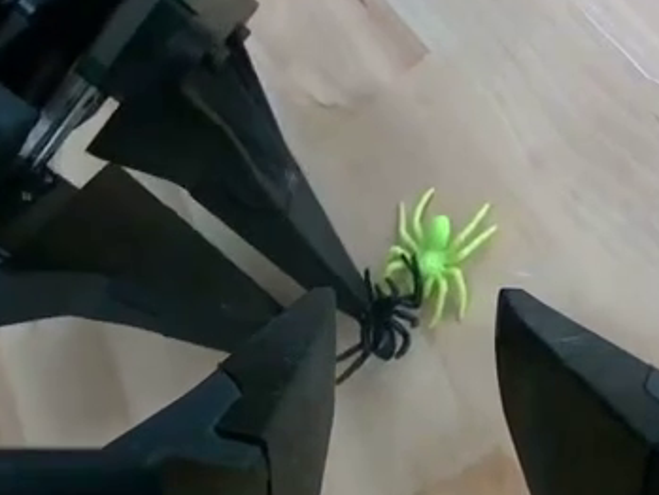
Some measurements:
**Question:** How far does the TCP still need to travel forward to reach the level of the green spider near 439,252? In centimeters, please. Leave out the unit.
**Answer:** 4.4

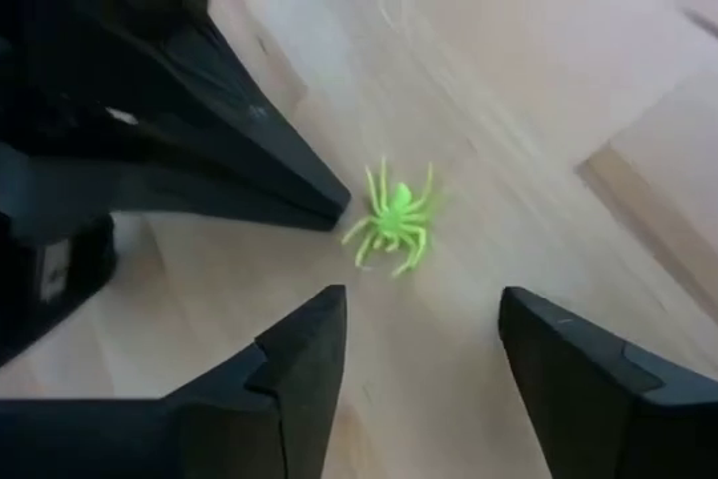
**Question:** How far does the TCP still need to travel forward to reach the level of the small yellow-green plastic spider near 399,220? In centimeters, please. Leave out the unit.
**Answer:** 2.5

